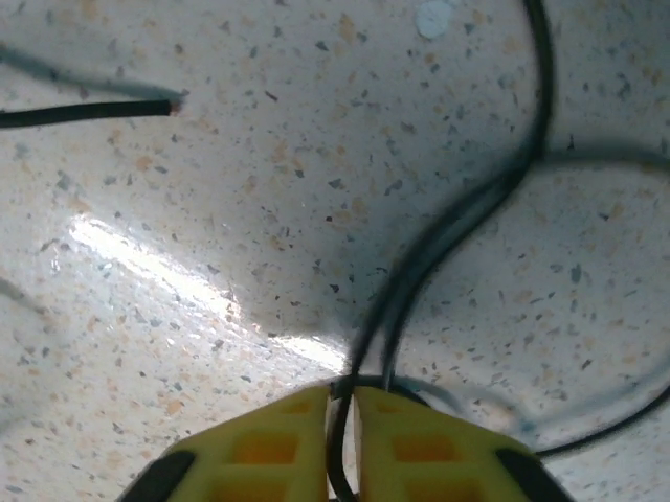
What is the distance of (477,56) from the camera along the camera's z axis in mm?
89

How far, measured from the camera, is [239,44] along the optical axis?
0.283 feet

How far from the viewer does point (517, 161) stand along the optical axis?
0.097 m

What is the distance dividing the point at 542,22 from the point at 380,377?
9.4cm

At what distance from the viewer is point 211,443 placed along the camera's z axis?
6.6 centimetres

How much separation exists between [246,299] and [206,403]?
1.38 inches

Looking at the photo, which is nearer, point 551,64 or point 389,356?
point 551,64

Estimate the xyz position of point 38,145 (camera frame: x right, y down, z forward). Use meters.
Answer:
(-0.067, -0.025, 0.091)

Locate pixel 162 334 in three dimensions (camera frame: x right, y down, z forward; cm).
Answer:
(-4.6, 2.1, 10.8)

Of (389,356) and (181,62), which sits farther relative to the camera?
(389,356)

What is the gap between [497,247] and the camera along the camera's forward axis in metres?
0.103

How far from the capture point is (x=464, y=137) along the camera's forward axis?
0.094 m

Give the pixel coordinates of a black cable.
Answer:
[461, 214]

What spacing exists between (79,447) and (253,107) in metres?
0.110

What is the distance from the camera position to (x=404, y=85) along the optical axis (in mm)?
90

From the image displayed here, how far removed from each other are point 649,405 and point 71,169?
17.1cm

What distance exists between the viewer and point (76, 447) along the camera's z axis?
0.119m
